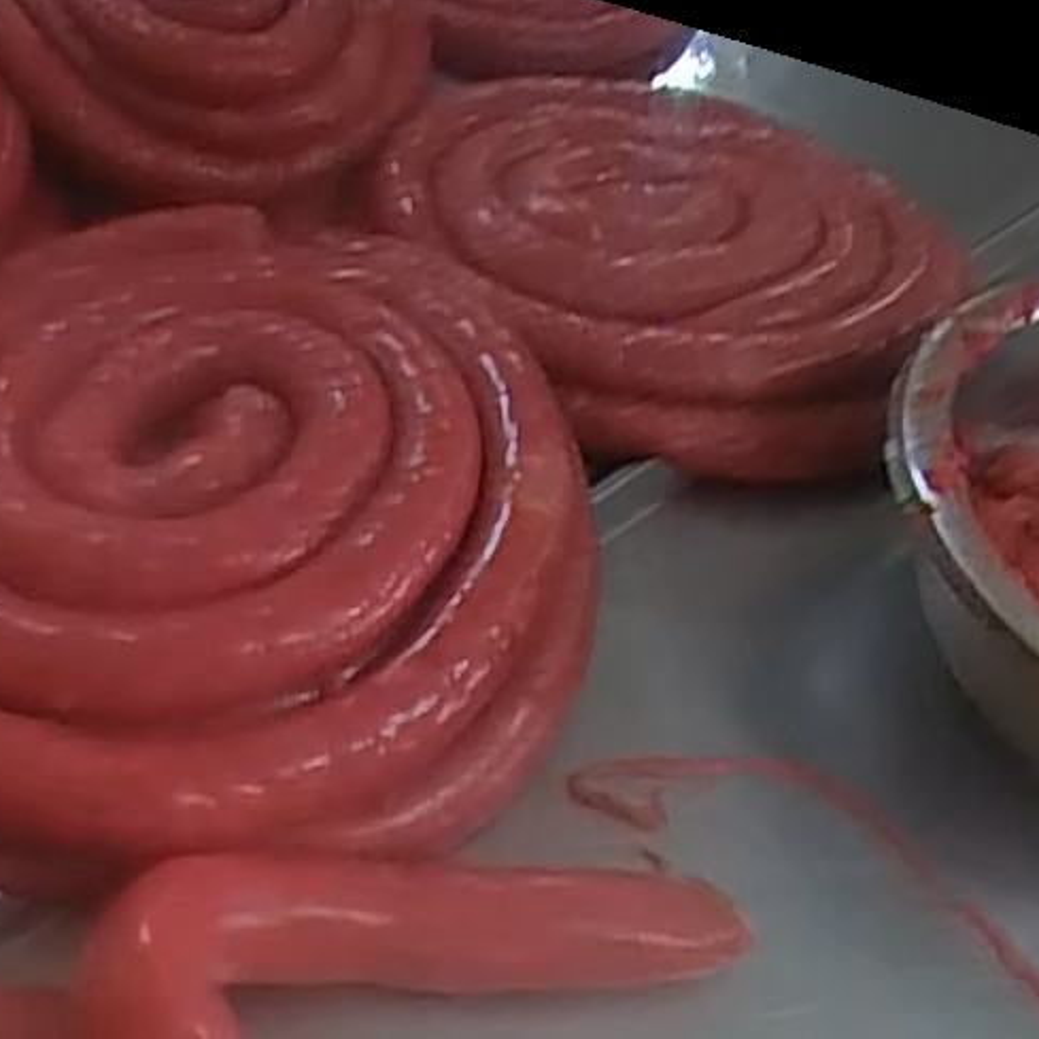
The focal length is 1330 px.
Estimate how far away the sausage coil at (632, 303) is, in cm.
71.0
